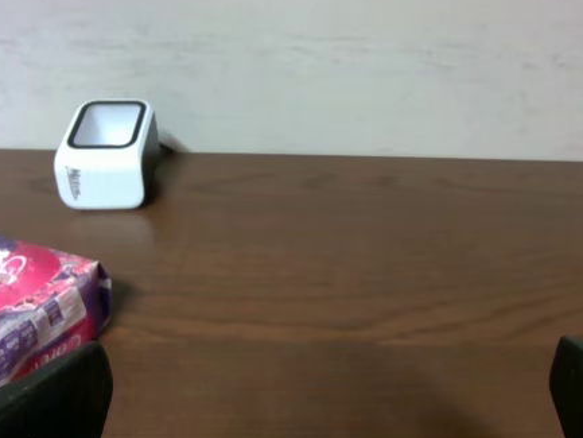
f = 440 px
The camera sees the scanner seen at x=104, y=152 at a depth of 46.5 centimeters.
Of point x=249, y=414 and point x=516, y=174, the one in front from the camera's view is point x=249, y=414.
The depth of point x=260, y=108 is 59.4 centimeters.
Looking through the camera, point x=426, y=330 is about 32.7 centimeters away.
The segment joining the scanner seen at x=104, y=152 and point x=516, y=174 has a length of 50.6 centimeters.
